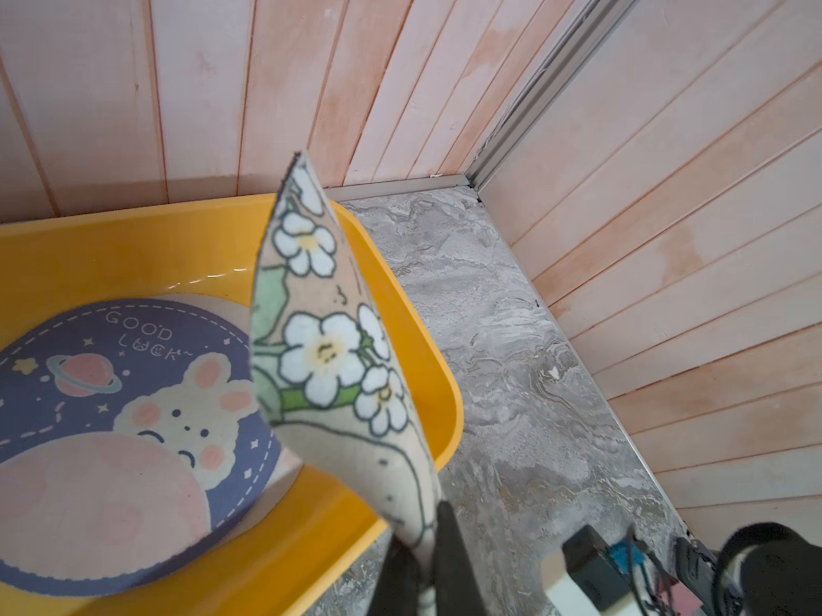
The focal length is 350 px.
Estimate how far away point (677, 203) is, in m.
0.478
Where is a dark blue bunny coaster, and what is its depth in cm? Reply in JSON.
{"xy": [98, 432], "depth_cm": 22.3}
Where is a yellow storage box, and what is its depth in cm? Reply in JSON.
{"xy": [98, 255], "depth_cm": 23.2}
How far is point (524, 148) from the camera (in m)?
0.585
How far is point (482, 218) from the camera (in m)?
0.564
